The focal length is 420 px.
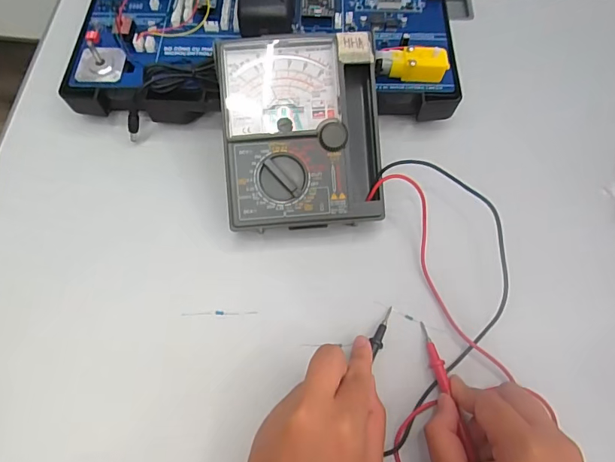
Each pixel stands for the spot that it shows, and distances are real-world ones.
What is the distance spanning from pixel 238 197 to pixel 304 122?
3.05 inches

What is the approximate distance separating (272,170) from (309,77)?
0.258ft

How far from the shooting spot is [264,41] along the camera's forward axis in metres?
0.330

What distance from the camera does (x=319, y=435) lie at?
0.753 feet

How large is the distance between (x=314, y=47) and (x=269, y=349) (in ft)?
0.773

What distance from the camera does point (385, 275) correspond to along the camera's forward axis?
1.121ft

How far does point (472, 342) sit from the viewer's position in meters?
0.313

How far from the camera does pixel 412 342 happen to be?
320 millimetres

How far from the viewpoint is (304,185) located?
32.8 centimetres

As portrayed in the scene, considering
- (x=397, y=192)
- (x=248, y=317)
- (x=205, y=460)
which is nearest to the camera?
(x=205, y=460)

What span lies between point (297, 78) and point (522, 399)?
0.271 m

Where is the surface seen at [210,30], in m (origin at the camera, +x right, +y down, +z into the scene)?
(-0.091, -0.189, 0.399)

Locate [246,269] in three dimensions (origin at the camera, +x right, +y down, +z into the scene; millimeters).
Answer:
(-50, 31, 344)

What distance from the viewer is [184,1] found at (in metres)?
0.400

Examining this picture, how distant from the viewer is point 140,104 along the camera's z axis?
367mm

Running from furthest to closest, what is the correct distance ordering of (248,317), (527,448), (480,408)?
1. (248,317)
2. (480,408)
3. (527,448)

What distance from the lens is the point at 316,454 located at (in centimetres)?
22.7

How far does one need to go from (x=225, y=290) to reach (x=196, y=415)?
0.305 ft

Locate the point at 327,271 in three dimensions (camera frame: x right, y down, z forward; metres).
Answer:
(0.016, 0.033, 0.343)

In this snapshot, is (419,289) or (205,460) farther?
(419,289)

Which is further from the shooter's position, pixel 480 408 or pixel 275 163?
pixel 275 163

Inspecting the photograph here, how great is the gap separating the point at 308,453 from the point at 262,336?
0.356 feet

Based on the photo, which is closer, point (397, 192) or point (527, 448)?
point (527, 448)
